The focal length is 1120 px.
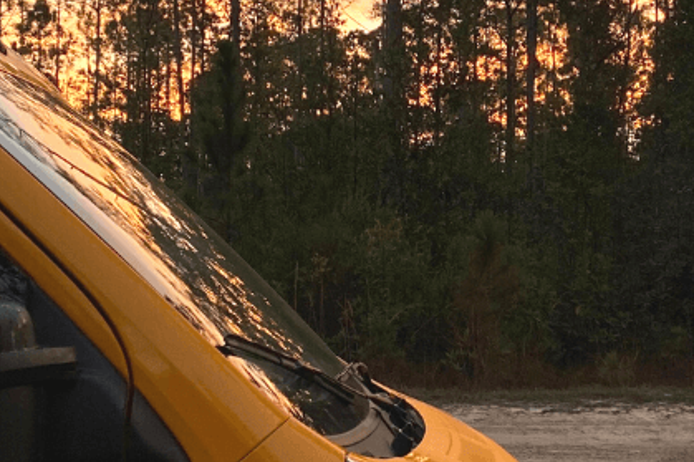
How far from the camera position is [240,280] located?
2.30 meters

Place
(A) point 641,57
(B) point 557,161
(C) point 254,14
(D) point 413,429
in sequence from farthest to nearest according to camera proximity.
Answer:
1. (C) point 254,14
2. (A) point 641,57
3. (B) point 557,161
4. (D) point 413,429

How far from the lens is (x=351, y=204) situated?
55.3ft

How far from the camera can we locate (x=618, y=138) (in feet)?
67.0

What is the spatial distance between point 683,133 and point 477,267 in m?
6.74

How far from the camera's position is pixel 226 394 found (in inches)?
62.2

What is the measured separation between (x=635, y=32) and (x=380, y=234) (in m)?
16.1

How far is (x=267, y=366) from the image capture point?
6.02 feet

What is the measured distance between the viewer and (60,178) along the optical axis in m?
1.75

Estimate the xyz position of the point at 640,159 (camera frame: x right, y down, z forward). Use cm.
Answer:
(512, -124, 1940)

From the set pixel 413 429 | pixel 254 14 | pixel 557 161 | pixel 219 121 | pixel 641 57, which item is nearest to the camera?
pixel 413 429

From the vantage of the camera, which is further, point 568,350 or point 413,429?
point 568,350

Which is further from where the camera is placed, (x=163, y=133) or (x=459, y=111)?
(x=163, y=133)

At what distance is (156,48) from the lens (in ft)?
128

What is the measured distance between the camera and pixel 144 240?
188 centimetres

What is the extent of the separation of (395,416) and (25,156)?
0.89m

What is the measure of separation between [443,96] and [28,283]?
17884mm

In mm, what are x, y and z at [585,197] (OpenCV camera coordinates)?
(4068, -566, 18970)

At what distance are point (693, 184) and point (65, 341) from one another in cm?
1747

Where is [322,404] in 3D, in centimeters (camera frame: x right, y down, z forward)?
(-4, 30, 191)

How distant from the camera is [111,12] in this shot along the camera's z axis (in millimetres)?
48693

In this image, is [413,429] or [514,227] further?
[514,227]

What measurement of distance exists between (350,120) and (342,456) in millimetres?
17185
